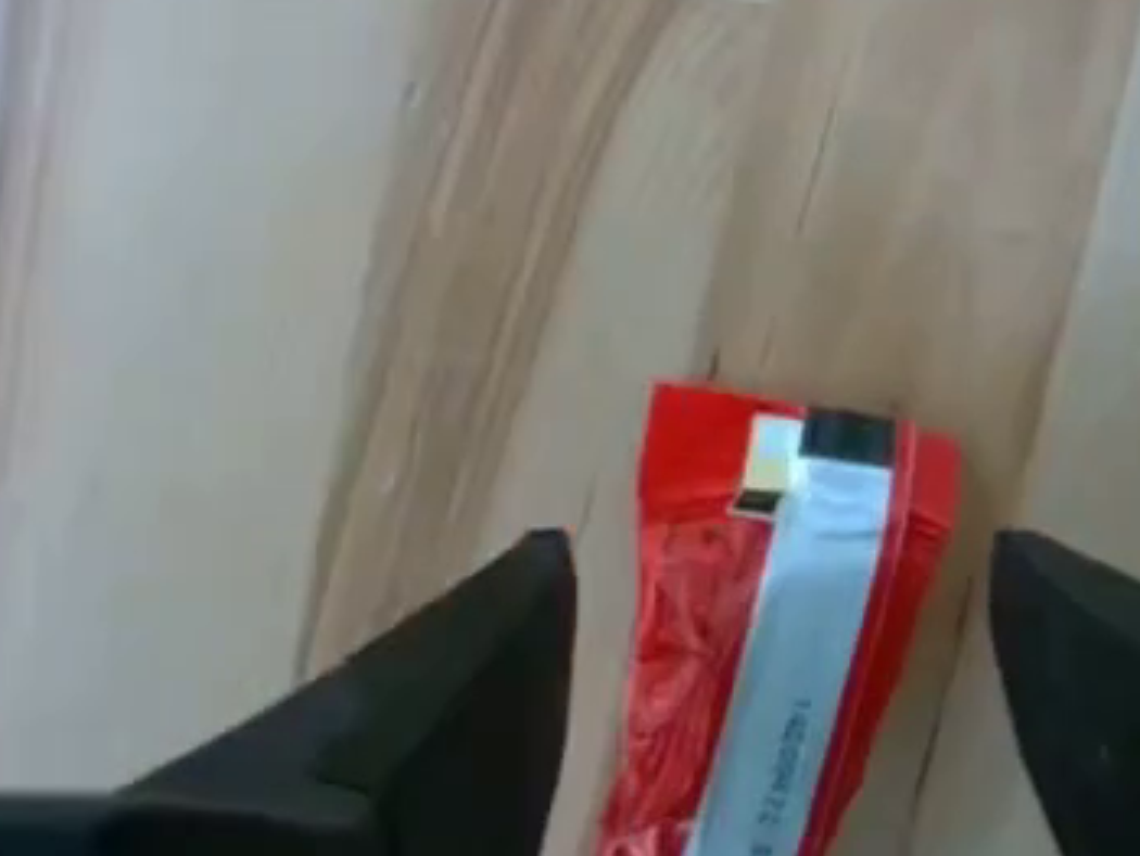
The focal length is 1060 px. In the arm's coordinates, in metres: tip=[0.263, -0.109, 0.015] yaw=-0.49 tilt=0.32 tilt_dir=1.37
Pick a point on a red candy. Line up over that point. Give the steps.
Red candy: at (760, 675)
Where the gripper would land: (787, 569)
Offset right in the picture ≈ -0.003 m
Offset up in the picture ≈ -0.012 m
Picture right, in the arm's axes = (cos(yaw), sin(yaw)) = (cos(-0.49), sin(-0.49)) = (0.882, -0.471)
Picture up, in the arm's axes = (-sin(yaw), cos(yaw)) = (0.471, 0.882)
Move = offset right * picture right + offset up * picture up = -0.003 * (0.882, -0.471) + (-0.012) * (0.471, 0.882) = (-0.008, -0.009) m
Target = tip + move = (0.263, -0.109) + (-0.008, -0.009) = (0.255, -0.118) m
Length of the move = sqrt((-0.008)^2 + (-0.009)^2) = 0.012 m
Lined up already (within 0.02 m)? 0.012 < 0.02, so yes
